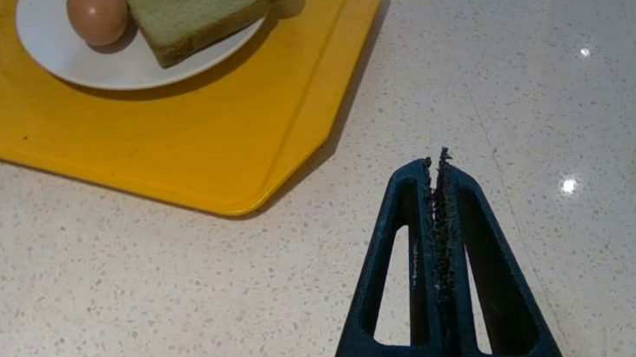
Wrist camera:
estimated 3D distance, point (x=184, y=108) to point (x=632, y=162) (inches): 12.7
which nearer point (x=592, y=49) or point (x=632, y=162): point (x=632, y=162)
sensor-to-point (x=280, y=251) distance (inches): 13.5
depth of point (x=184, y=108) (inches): 16.4
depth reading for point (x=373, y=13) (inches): 17.5
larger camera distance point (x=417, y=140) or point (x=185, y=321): point (x=417, y=140)
